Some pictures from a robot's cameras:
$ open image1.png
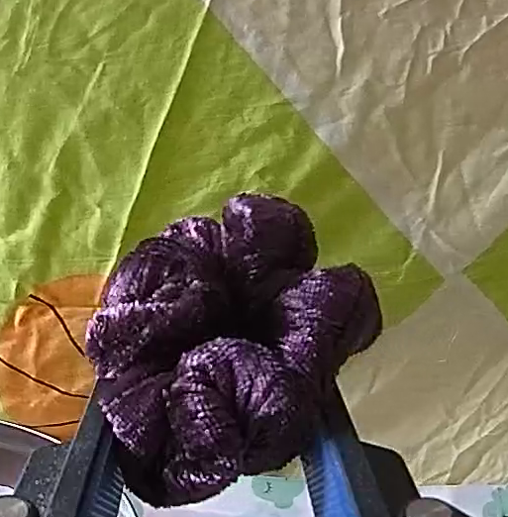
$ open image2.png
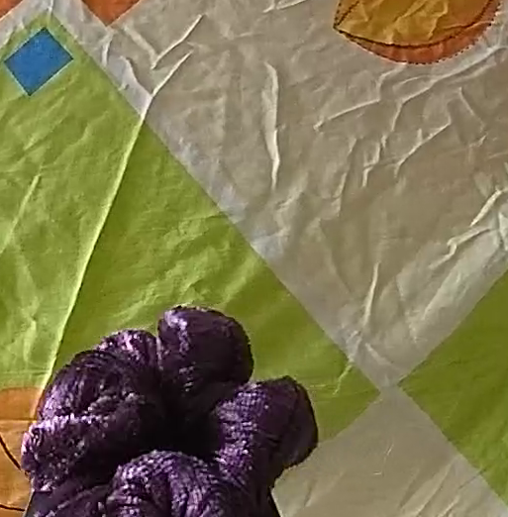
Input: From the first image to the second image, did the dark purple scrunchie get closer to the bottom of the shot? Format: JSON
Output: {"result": "yes"}
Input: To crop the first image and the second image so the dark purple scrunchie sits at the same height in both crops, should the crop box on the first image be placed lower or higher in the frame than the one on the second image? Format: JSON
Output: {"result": "higher"}
